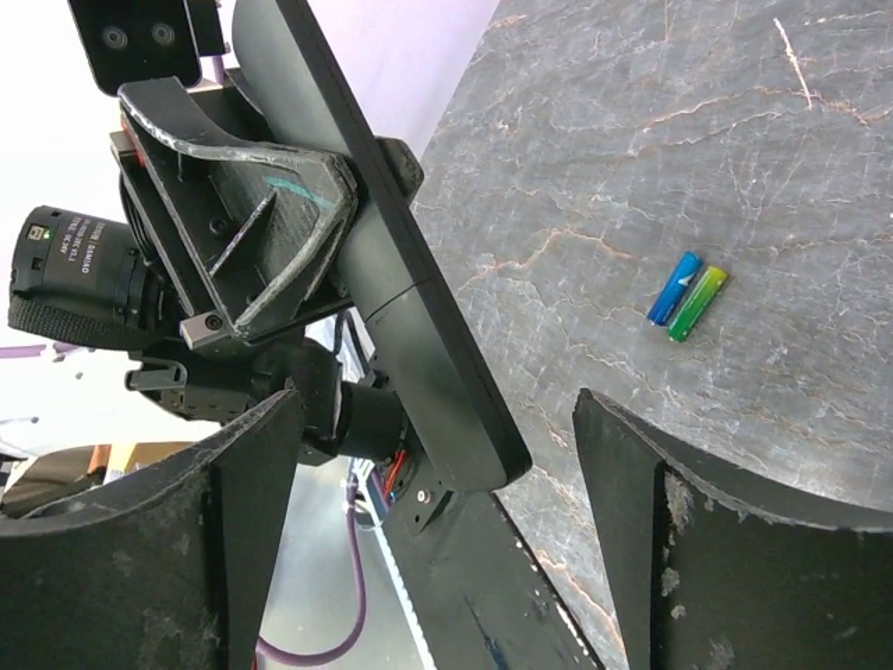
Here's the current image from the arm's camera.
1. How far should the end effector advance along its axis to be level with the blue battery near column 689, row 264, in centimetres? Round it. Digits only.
13
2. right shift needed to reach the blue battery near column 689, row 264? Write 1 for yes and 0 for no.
1
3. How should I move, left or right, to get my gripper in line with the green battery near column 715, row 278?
right
